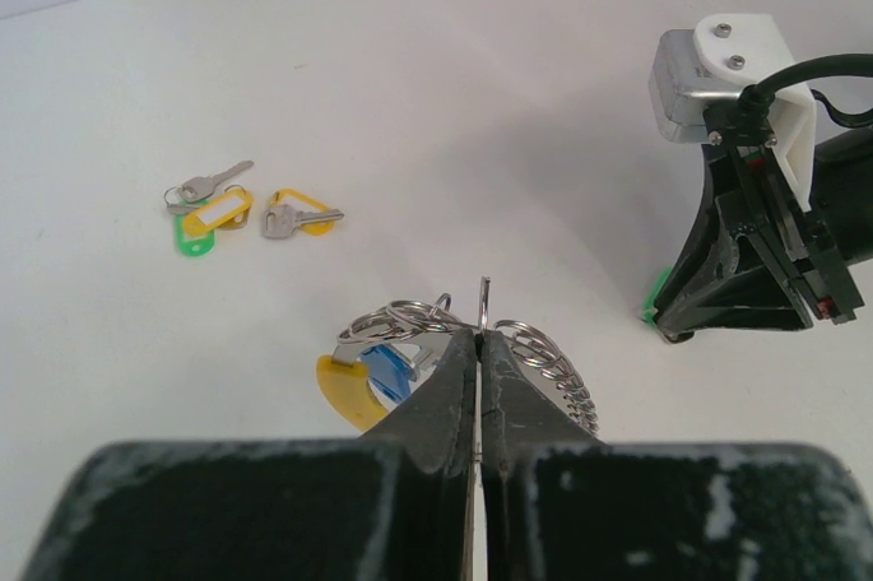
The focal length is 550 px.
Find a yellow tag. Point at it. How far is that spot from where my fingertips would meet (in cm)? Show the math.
Where the fingertips would meet: at (479, 343), depth ≈ 14.9 cm
Yellow tag: at (230, 205), depth ≈ 36.6 cm
Forward = object depth − fingertip depth = 36.6 − 14.9 = 21.7 cm
Right of the fingertips ≈ -17.0 cm
Down from the fingertips ≈ -6.7 cm
Total distance = √(forward² + right² + down²) = √(21.7² + (-17.0)² + (-6.7)²) = 28.4 cm
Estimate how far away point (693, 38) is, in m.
0.204
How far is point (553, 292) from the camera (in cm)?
34.9
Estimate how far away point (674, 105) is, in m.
0.194
